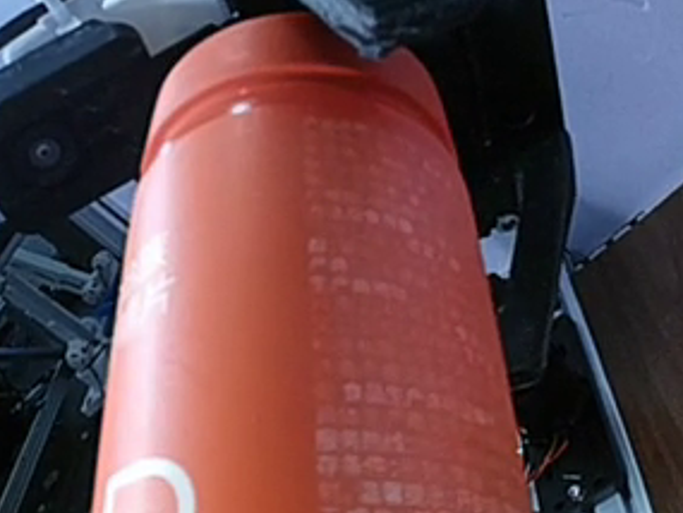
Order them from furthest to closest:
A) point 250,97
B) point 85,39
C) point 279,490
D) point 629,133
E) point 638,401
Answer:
point 629,133 > point 638,401 > point 85,39 > point 250,97 > point 279,490

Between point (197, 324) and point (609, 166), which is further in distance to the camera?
point (609, 166)

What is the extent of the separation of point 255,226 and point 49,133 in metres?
0.11

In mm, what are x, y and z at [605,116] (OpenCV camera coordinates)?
(250, -127, 733)

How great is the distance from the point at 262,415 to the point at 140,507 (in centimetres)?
1.5

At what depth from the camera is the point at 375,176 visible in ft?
0.32

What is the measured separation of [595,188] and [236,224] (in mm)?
734

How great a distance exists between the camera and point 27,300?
137.9 centimetres

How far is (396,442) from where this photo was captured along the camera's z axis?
7.7cm

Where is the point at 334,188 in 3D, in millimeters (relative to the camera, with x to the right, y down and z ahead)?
(-1, -8, 96)

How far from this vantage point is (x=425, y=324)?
0.287 ft

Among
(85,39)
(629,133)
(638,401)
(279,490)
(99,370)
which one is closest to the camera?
(279,490)

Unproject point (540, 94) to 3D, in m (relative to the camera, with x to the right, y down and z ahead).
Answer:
(0.048, -0.038, 0.190)

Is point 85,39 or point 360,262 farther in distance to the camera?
point 85,39

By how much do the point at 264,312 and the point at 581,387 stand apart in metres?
0.57

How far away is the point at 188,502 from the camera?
0.239 feet

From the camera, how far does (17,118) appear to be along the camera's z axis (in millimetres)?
172

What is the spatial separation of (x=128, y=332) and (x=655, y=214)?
67.9cm

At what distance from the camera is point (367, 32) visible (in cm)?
9.5

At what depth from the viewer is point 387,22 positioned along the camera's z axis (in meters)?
0.09

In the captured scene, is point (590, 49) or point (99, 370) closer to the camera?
point (590, 49)

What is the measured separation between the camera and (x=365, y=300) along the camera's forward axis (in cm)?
8.6

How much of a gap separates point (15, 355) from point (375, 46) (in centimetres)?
437.0
